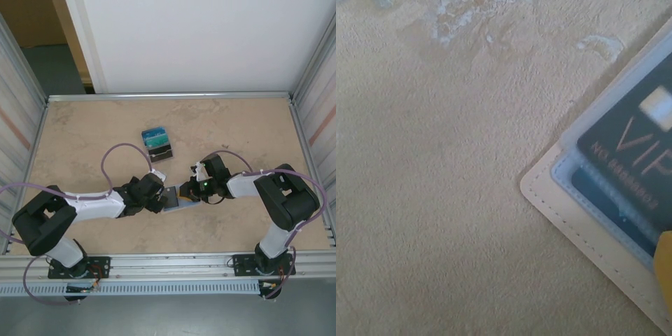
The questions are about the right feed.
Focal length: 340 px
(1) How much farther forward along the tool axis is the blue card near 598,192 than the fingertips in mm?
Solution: 16
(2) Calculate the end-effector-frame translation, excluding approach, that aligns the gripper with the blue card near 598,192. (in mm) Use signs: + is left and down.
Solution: (-35, -8)
